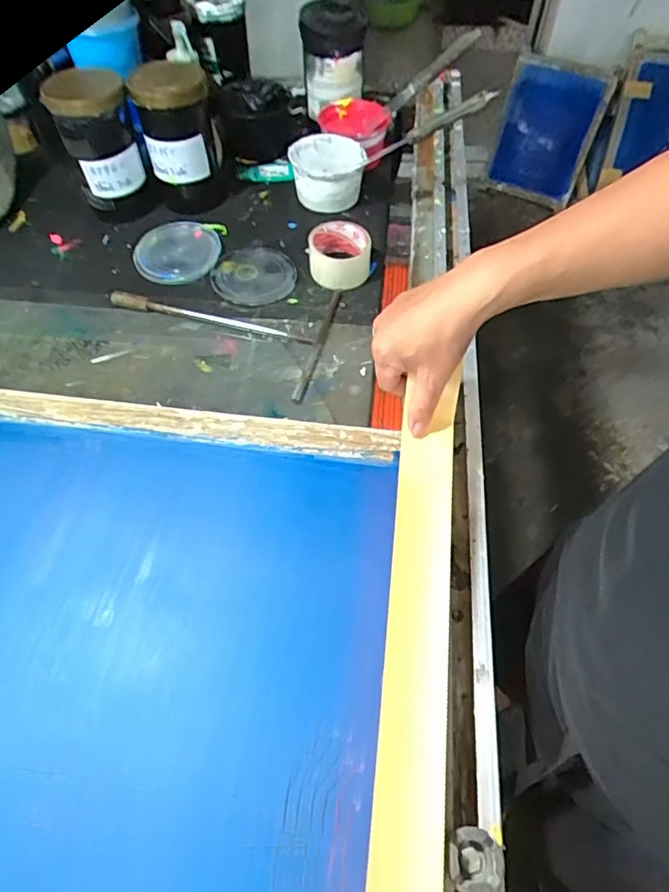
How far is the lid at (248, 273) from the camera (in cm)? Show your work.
Opposite edges: (210, 276), (298, 276)
Real span ≈ 12.3 cm
Span in pixels = 298 − 210 = 88 px
Focal length ≈ 550 px
Depth = focal length × real span ÷ span in pixels = 550 × 12.3 ÷ 88 = 76.9 cm
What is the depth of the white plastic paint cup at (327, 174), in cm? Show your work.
Opposite edges: (288, 158), (367, 158)
Real span ≈ 12.4 cm
Span in pixels = 367 − 288 = 79 px
Depth = focal length × real span ÷ span in pixels = 550 × 12.4 ÷ 79 = 86.3 cm
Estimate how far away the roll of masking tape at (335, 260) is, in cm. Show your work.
Opposite edges: (339, 220), (339, 292)
Real span ≈ 10.0 cm
Span in pixels = 292 − 220 = 72 px
Depth = focal length × real span ÷ span in pixels = 550 × 10.0 ÷ 72 = 76.4 cm
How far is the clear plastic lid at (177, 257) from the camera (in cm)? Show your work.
Opposite edges: (132, 252), (222, 252)
Real span ≈ 12.8 cm
Span in pixels = 222 − 132 = 90 px
Depth = focal length × real span ÷ span in pixels = 550 × 12.8 ÷ 90 = 78.2 cm
